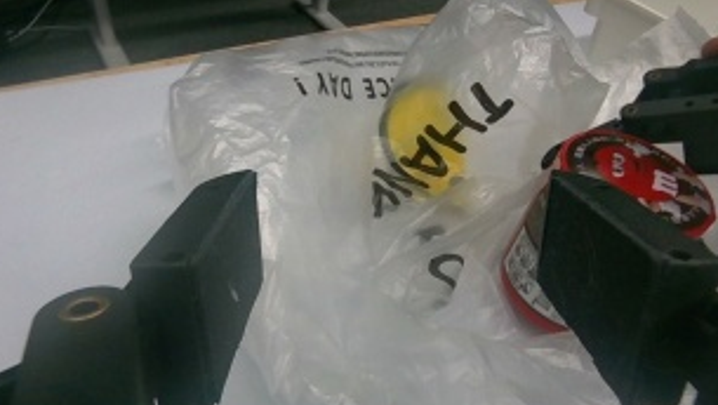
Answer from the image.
**How far is the tub near x=634, y=170 from me, looking through this camera (cm)? Number only.**
21.1

**How far is the bag near x=342, y=342 from me, looking through this camera (cm)? Number only.**
20.6

**How far is point x=519, y=20 from me, looking through this camera (cm)? Number only.**
28.2

**How far is point x=351, y=121 from me, looking through this camera (cm)? Number only.**
28.8

**How far is point x=660, y=166 from me, looking through this camera (cm)? Number only.**
21.3

**How far is point x=227, y=100 from me, looking through this camera (cm)? Number only.**
24.7

**Where along the depth axis is point x=516, y=147, counting from the camera (cm)? Number only.**
26.8

